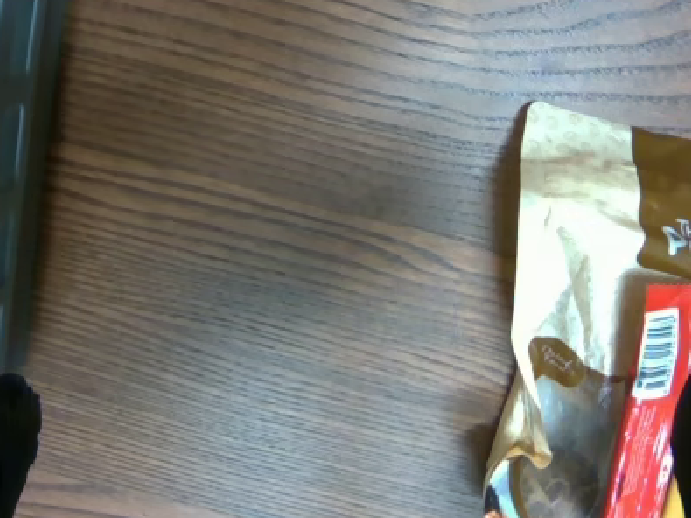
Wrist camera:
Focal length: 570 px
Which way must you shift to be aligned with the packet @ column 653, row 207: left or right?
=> right
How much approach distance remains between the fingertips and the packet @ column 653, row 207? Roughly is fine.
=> 12 centimetres
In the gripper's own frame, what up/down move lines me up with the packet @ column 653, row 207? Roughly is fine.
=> 2 centimetres down
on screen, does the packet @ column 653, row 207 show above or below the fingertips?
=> above
